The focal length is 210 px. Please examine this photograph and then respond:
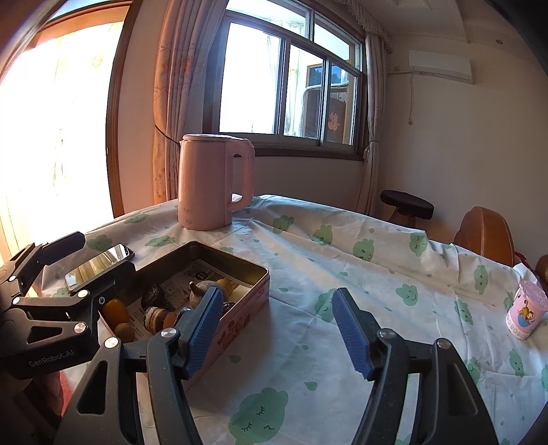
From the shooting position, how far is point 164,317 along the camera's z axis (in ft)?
0.635

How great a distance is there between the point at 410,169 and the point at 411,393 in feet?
8.171

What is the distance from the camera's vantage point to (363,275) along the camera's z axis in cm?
34.6

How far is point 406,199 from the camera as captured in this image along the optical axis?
1.745 m

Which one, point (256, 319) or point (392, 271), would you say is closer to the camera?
point (256, 319)

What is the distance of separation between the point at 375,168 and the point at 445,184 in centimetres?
86.1

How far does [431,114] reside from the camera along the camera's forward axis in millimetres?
1570

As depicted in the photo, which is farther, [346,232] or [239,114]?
[239,114]

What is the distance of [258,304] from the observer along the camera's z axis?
256 mm

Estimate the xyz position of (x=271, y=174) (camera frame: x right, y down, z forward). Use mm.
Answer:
(-32, -443, 1463)

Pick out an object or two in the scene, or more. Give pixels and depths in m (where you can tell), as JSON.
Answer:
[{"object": "phone", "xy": [99, 265], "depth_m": 0.284}, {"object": "pink kettle", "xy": [212, 181], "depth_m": 0.432}, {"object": "pink cup", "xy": [526, 315]}, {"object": "pink tin box", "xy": [240, 329], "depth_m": 0.225}]

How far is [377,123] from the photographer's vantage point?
184.6cm

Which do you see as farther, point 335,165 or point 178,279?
point 335,165

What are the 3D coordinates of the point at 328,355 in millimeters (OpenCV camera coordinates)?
(59, 133, 203)

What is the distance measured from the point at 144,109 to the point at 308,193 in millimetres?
1421

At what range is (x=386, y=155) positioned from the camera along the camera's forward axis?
2146 mm

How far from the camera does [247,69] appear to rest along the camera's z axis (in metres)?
1.083

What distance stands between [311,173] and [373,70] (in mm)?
1440
